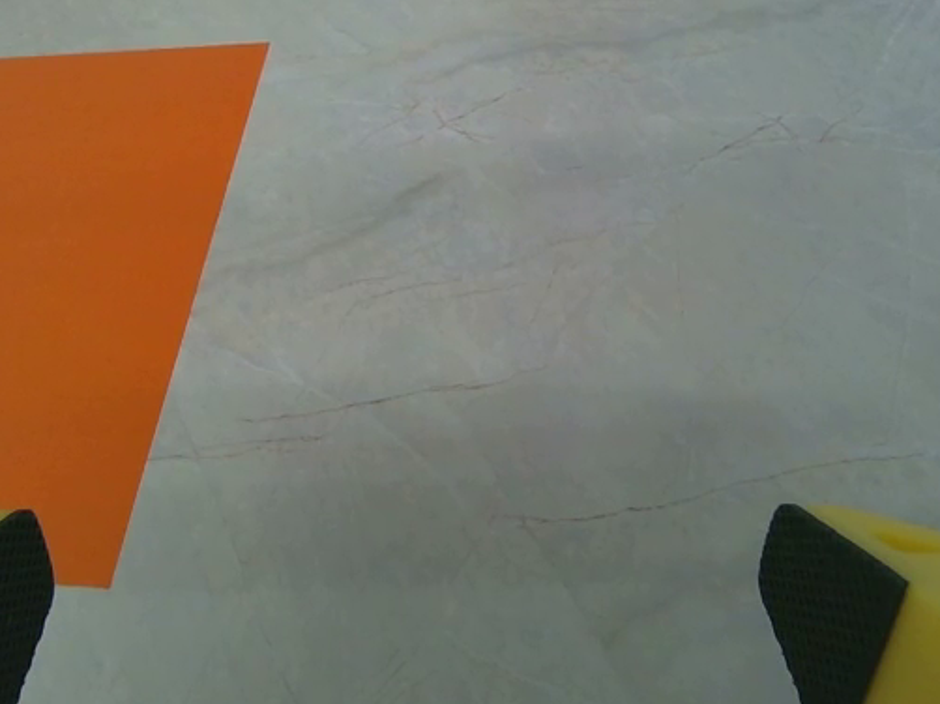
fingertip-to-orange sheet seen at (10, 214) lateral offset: Left by 12.4 centimeters
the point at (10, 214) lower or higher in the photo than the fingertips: Higher
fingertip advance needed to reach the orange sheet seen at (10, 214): 14.8 centimeters
